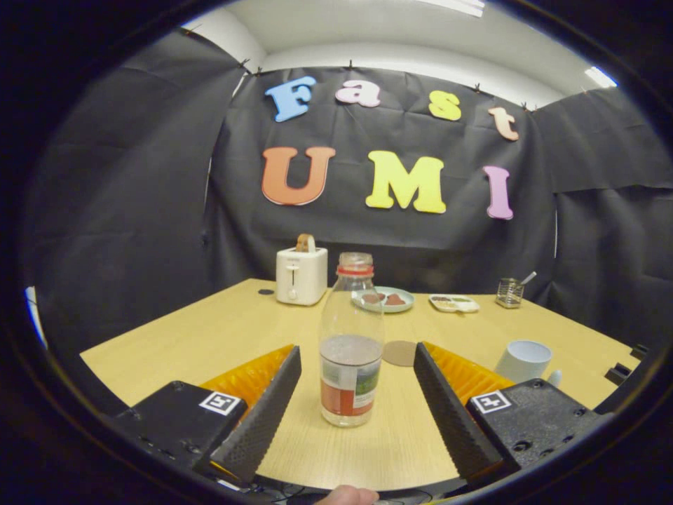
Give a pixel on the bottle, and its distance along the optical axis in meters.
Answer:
[351, 341], 0.174 meters

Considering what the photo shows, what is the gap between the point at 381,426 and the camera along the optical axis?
196mm

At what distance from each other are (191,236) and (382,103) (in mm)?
1159

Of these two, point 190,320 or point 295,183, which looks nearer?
point 190,320

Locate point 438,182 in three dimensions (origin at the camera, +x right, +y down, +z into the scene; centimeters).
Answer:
(44.6, -36.6, 90.8)

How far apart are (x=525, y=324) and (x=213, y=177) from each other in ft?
4.398

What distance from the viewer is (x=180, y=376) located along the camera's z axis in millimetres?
242

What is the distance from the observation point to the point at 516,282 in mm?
628

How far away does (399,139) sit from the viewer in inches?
36.39

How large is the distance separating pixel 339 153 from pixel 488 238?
2.641ft

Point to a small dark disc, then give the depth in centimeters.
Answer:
(266,291), 72.3 centimeters

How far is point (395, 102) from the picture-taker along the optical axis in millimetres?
930

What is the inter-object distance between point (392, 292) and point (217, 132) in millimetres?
1146

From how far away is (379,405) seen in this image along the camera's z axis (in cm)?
24.2

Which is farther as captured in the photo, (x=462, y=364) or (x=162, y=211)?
(x=162, y=211)

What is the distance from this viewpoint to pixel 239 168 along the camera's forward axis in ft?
2.930

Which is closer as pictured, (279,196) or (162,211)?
(162,211)

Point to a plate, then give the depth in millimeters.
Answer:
(387, 292), 777 millimeters

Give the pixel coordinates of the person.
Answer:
(347,496)

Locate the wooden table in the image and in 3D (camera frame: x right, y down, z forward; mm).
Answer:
(202, 337), at (-280, 192, 383)

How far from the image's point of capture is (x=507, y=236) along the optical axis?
0.896 metres

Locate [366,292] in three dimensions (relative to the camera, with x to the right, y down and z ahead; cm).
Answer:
(2.5, 3.8, 18.7)

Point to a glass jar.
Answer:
(509, 292)
